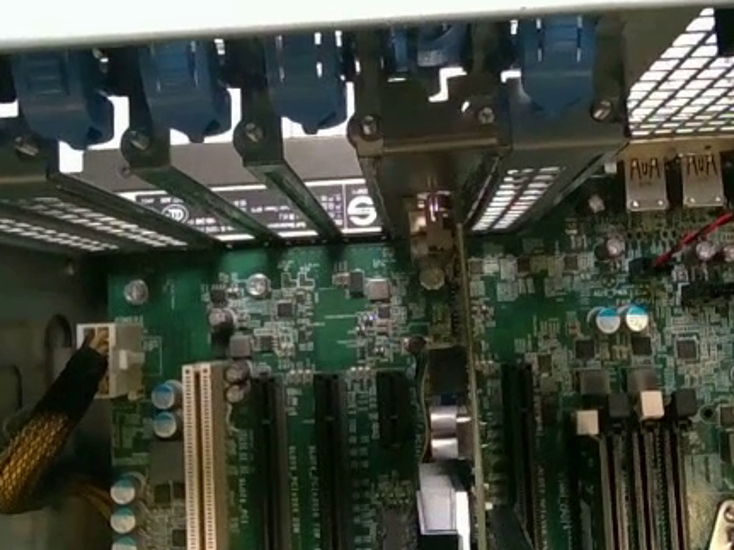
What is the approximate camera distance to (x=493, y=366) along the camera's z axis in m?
0.221

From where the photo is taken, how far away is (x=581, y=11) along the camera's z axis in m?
0.076

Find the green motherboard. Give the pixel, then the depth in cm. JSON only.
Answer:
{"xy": [654, 370], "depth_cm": 21.5}

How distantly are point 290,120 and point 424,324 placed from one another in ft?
0.407

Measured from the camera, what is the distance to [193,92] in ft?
0.353

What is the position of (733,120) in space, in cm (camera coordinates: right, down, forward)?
(9.9, -4.2, 17.6)

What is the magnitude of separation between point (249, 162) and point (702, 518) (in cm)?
18.7

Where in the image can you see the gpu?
(448, 436)

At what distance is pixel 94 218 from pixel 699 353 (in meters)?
0.187

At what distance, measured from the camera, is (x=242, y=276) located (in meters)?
0.229

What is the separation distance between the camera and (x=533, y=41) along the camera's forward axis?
10.4cm

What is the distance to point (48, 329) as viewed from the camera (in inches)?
8.23

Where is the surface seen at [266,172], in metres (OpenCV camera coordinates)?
(-0.019, -0.019, 0.128)

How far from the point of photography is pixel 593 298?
22.0 cm

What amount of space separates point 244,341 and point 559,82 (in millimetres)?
150

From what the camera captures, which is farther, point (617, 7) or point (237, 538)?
point (237, 538)

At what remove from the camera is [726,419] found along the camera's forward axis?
21.3 cm

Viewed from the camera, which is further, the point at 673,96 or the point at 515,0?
the point at 673,96

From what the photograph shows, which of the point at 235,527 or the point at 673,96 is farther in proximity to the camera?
the point at 235,527
